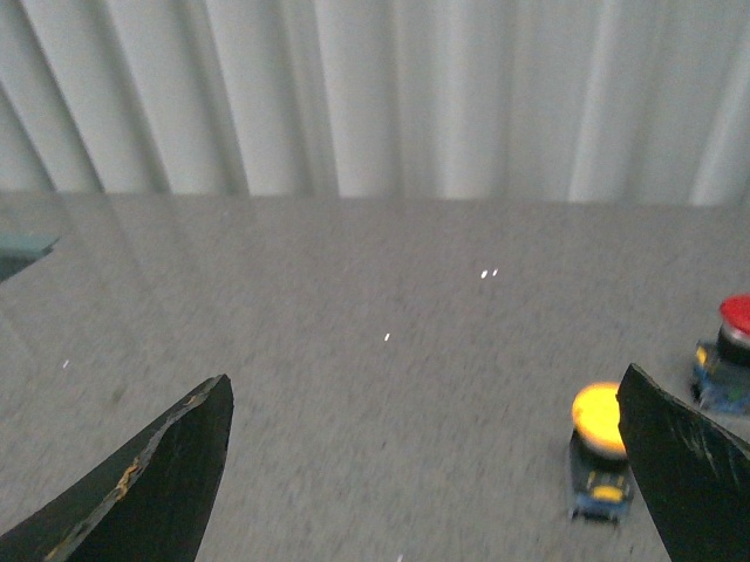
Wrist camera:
Need the left-right offset of the yellow cap at [594, 412] wrt the fingertips. Answer in m.
=> right 0.096 m
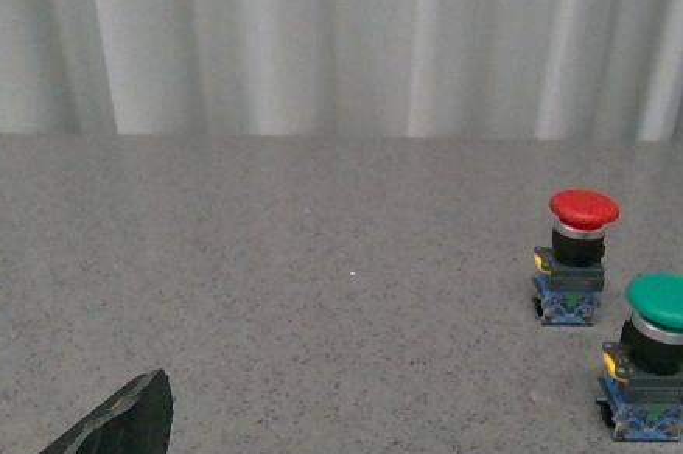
Need the left-right offset of the red-capped push button at [581, 207] wrt the fingertips. Answer in m.
=> right 0.112 m
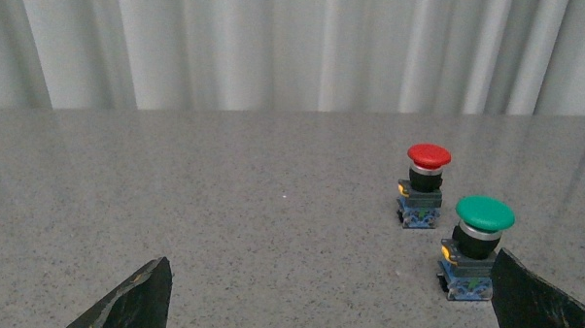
Need the left-right offset of the green-capped push button at [482, 213] wrt the fingertips. Answer in m.
=> right 0.122 m
